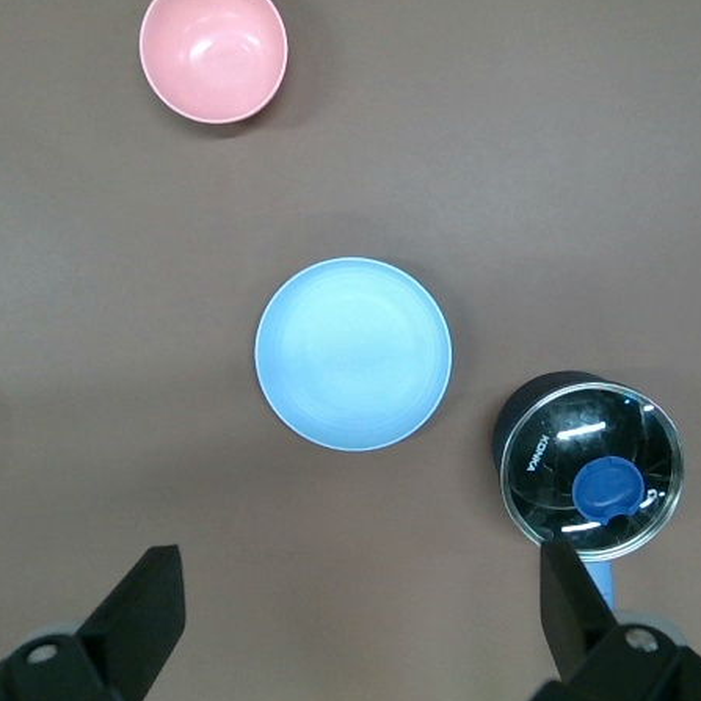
**distance from the pink plate at pixel column 212, row 29 to the blue plate at pixel column 352, row 339? A rough figure will do. Write numbers in words.**
Thirty-four centimetres.

**Does the blue plate at pixel column 352, row 339 measure less than 9 centimetres from side to side?**
No.

